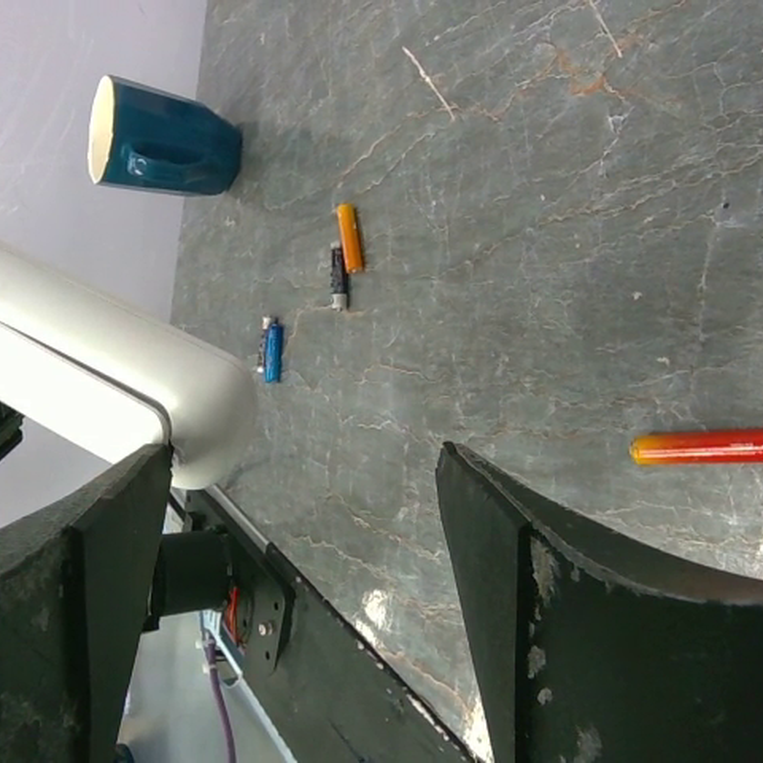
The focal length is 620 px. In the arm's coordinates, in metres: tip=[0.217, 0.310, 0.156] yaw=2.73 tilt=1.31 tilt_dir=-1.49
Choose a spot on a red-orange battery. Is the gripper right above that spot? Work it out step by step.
Red-orange battery: at (728, 445)
Spot straight below the gripper: (630, 457)
Gap right in the picture: about 0.032 m
Gap up in the picture: about 0.003 m
Picture right, in the arm's axes = (cos(yaw), sin(yaw)) = (cos(2.73), sin(2.73)) = (-0.916, 0.400)
Picture up, in the arm's axes = (-sin(yaw), cos(yaw)) = (-0.400, -0.916)
Move = gap right * picture right + gap up * picture up = 0.032 * (-0.916, 0.400) + 0.003 * (-0.400, -0.916) = (-0.031, 0.010) m
Target = tip + move = (0.217, 0.310) + (-0.031, 0.010) = (0.186, 0.320) m
Length of the move = sqrt((-0.031)^2 + 0.010^2) = 0.033 m
Lined up (within 0.02 m)? 0.033 >= 0.02, so no
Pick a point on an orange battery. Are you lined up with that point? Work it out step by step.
Orange battery: at (347, 213)
Spot straight below the gripper: (630, 457)
Gap right in the picture: about -0.166 m
Gap up in the picture: about 0.150 m
Picture right, in the arm's axes = (cos(yaw), sin(yaw)) = (cos(2.73), sin(2.73)) = (-0.916, 0.400)
Picture up, in the arm's axes = (-sin(yaw), cos(yaw)) = (-0.400, -0.916)
Move = gap right * picture right + gap up * picture up = -0.166 * (-0.916, 0.400) + 0.150 * (-0.400, -0.916) = (0.092, -0.204) m
Target = tip + move = (0.217, 0.310) + (0.092, -0.204) = (0.309, 0.106) m
Length of the move = sqrt(0.092^2 + (-0.204)^2) = 0.224 m
Lined up (within 0.02 m)? 0.224 >= 0.02, so no
